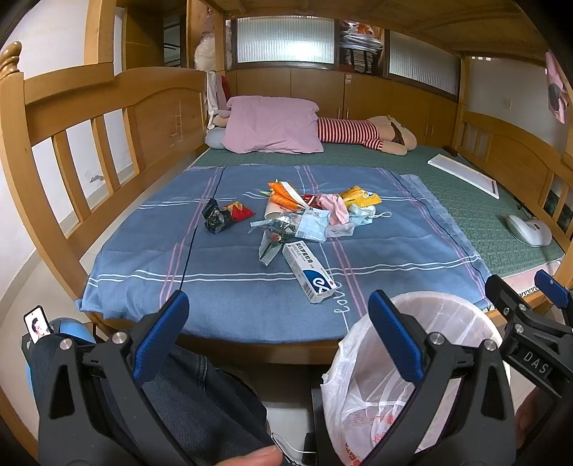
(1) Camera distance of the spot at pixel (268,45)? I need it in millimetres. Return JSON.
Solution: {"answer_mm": 1189}
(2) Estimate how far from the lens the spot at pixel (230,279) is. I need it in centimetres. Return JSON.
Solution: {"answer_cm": 39.9}
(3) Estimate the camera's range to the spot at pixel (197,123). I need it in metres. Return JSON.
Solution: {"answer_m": 1.015}
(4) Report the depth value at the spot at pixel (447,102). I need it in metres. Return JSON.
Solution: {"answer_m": 1.188}
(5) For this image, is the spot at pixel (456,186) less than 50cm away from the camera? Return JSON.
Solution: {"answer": false}
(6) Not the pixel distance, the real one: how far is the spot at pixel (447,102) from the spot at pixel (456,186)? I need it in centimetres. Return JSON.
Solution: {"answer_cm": 108.8}
